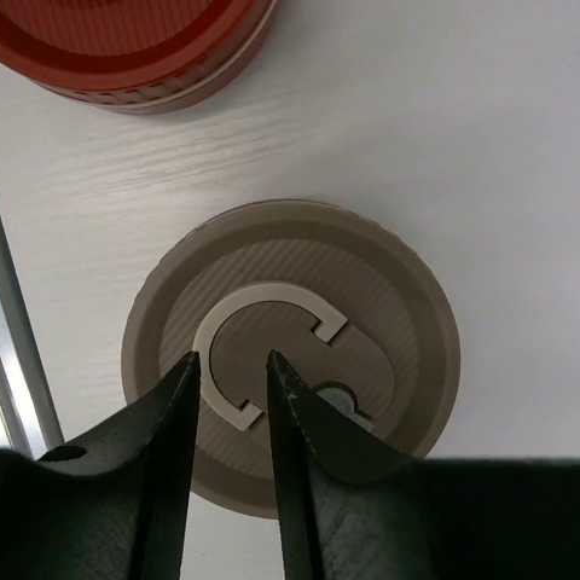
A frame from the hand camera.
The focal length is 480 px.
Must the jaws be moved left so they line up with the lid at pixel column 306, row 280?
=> nope
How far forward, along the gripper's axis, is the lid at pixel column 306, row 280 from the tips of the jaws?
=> about 25 millimetres
